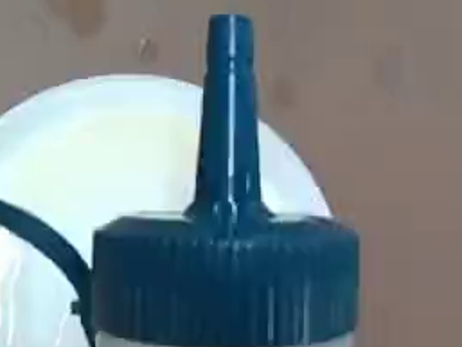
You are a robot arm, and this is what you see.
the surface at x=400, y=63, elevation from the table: 0 inches
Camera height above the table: 12 inches
